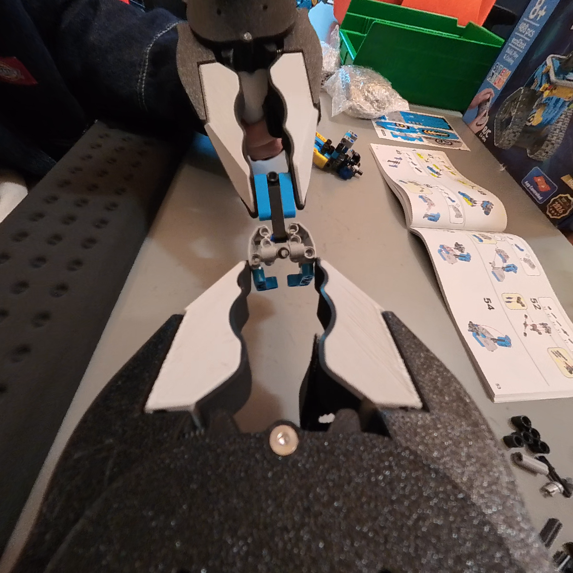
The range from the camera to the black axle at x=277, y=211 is 6.1 in.
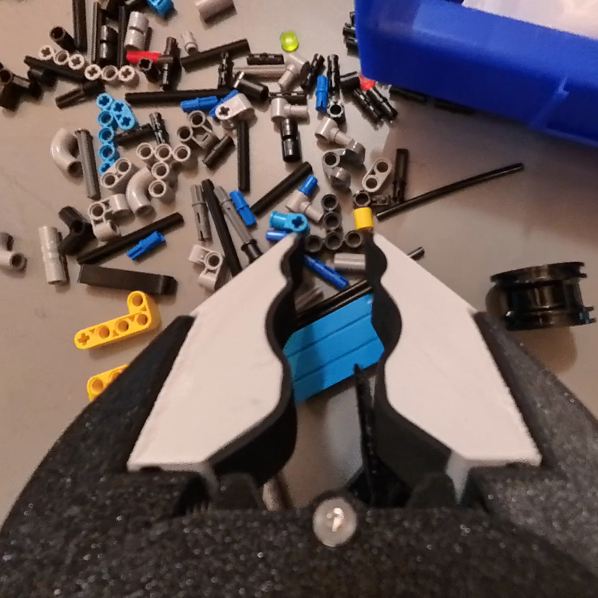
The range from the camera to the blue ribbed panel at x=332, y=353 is 5.7 in.
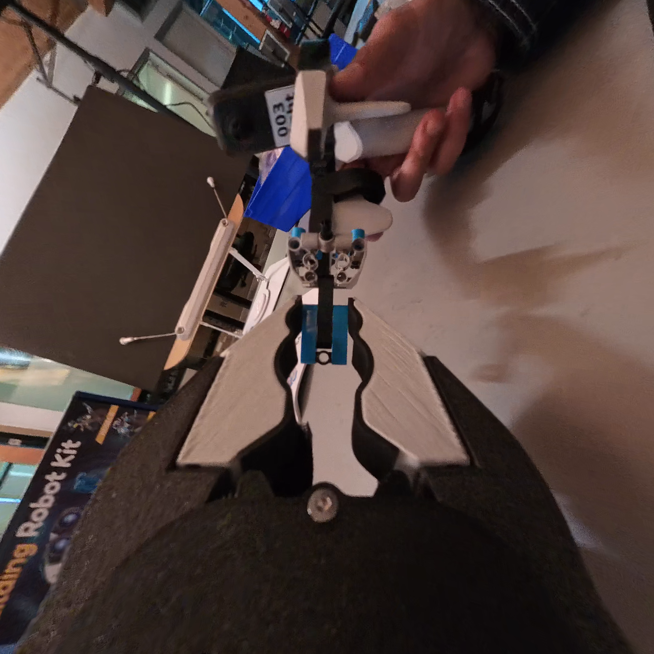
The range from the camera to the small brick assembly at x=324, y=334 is 5.4 in.
